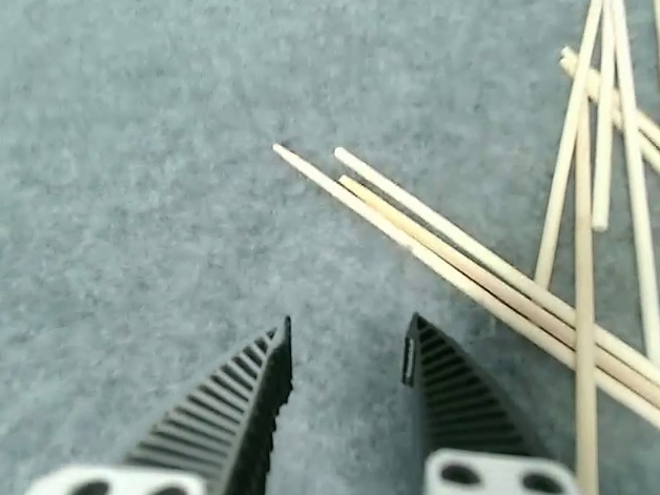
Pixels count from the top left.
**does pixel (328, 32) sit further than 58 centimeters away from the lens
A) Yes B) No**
B

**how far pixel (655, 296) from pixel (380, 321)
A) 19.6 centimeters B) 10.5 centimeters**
B

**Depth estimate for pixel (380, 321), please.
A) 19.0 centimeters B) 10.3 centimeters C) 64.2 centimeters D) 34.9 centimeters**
A

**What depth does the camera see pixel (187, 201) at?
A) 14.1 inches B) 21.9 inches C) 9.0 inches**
C

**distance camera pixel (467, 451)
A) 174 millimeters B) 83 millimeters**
B

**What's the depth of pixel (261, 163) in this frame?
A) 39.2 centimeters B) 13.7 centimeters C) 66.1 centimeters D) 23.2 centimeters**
D

